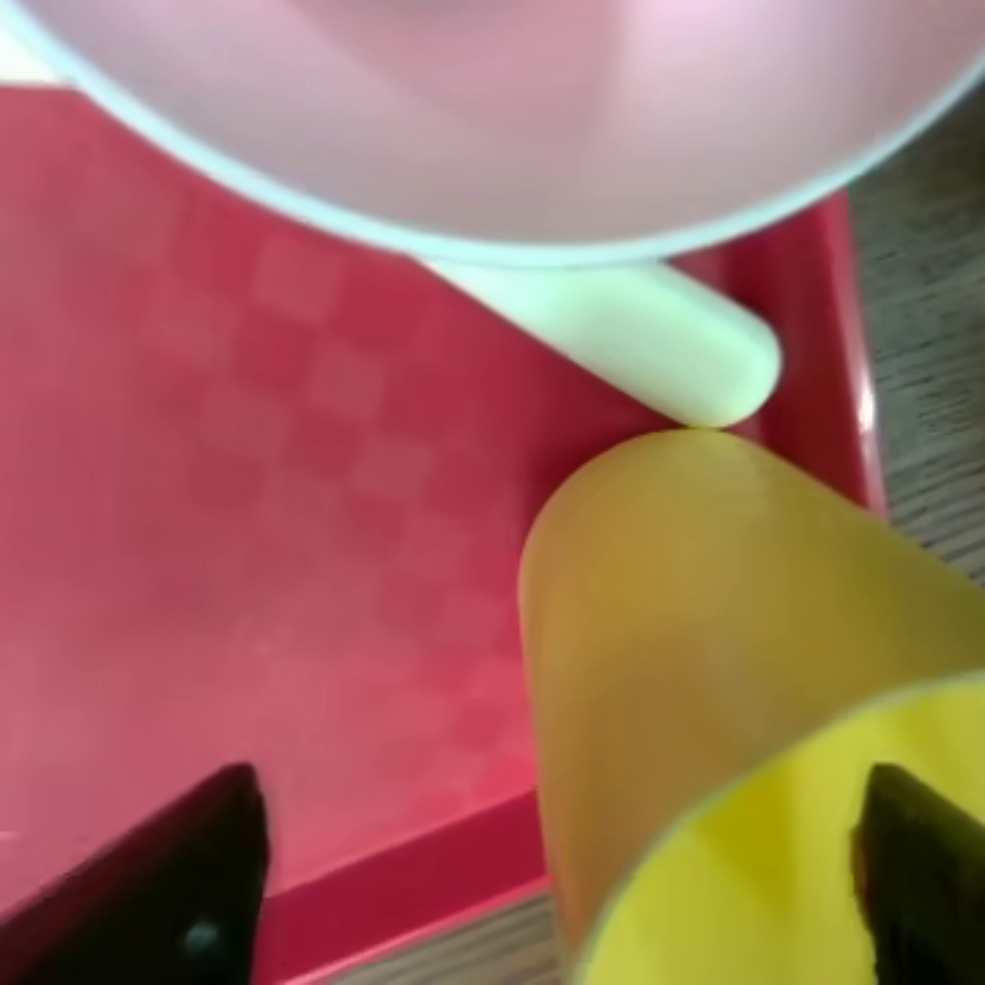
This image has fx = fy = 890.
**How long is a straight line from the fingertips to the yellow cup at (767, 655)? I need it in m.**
0.028

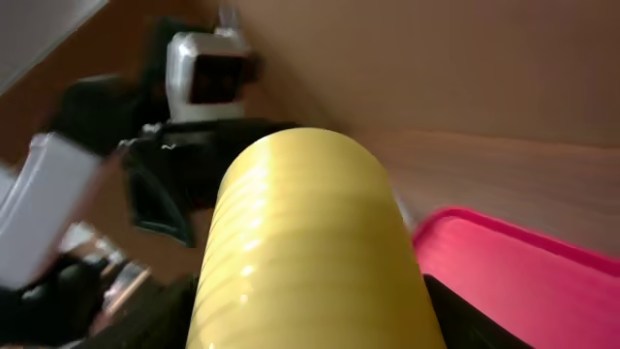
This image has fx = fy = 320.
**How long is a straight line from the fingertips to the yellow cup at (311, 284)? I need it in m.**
0.030

